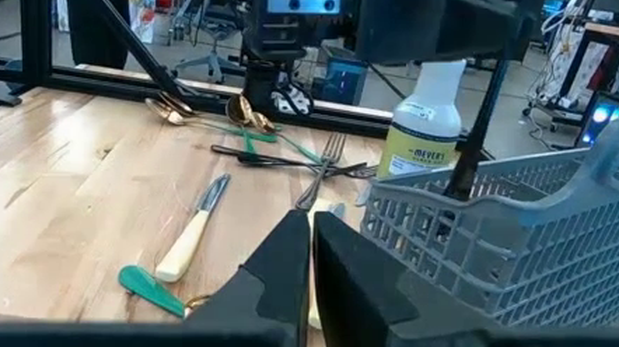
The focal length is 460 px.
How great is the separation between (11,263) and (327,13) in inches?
11.62

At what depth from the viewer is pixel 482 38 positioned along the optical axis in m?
0.219

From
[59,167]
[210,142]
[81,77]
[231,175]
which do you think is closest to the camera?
[59,167]

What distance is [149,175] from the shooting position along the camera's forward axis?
500 millimetres

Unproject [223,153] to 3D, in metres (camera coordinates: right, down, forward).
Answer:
(-0.114, -0.027, 0.593)

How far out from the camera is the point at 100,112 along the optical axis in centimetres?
64.3

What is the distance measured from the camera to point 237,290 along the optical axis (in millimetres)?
67

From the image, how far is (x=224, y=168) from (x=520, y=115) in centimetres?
406.1

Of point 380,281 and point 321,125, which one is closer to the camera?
point 380,281

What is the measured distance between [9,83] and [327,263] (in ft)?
2.578

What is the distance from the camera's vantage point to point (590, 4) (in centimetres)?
366.4

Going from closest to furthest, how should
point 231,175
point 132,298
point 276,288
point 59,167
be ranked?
1. point 276,288
2. point 132,298
3. point 59,167
4. point 231,175

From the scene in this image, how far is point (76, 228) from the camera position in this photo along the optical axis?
38.5cm

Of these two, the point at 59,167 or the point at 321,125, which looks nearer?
the point at 59,167

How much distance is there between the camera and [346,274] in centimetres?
7.7

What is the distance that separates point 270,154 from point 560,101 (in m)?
3.904

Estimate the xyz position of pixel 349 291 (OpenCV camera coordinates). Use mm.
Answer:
(6, 19, 76)

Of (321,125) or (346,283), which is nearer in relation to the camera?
(346,283)

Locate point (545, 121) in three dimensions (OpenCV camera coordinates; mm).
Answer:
(1981, -448, 3991)

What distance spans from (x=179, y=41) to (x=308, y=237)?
3931 mm

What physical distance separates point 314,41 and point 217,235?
0.783 feet

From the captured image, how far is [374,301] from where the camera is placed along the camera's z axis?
6.7 centimetres

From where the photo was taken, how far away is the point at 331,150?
675 mm
